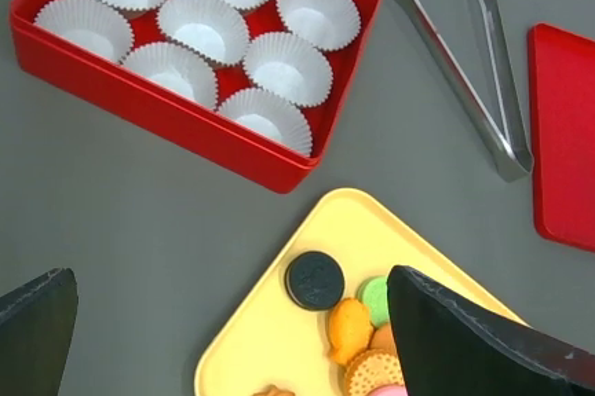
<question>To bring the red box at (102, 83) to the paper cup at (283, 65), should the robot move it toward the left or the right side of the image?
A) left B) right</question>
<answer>B</answer>
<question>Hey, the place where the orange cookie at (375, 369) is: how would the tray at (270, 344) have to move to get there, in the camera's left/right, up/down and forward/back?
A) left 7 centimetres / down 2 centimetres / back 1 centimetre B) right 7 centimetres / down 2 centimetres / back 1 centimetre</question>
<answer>B</answer>
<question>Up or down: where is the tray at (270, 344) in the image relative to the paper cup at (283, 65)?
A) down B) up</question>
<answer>A</answer>
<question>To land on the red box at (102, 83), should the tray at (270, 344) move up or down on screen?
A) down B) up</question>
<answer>B</answer>
